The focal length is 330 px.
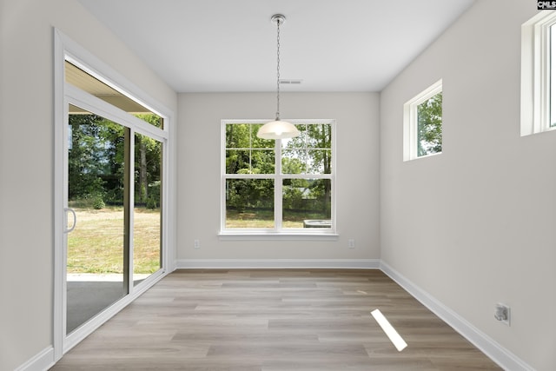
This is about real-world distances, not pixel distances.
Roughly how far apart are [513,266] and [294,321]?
5.80 feet

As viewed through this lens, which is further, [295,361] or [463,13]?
[463,13]

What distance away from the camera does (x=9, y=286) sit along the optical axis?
1926 millimetres

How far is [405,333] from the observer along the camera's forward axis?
2.78 m

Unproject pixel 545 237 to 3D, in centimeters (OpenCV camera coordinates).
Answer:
(155, 30, 194)

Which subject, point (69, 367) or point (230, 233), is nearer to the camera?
point (69, 367)

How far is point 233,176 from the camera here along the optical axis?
5113 millimetres

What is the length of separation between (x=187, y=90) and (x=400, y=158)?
316cm

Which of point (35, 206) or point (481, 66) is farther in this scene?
point (481, 66)

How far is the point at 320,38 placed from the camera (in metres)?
3.23

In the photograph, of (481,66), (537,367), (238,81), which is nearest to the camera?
(537,367)

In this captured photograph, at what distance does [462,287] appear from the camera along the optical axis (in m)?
2.81

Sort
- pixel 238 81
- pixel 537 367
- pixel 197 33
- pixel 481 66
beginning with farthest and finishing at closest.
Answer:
1. pixel 238 81
2. pixel 197 33
3. pixel 481 66
4. pixel 537 367

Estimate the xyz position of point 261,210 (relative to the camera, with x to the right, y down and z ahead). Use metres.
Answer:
(-0.26, 0.39, 5.16)

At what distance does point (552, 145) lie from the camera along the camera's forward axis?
1867 millimetres

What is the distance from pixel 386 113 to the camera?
15.6 feet

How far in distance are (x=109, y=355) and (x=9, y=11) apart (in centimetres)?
231

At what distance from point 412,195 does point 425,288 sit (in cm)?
103

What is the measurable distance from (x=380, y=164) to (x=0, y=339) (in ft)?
15.0

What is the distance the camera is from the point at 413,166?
382 centimetres

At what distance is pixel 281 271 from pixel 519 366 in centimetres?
309

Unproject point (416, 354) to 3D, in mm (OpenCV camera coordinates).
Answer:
(1002, 1225, 2416)

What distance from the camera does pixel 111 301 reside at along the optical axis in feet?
10.6
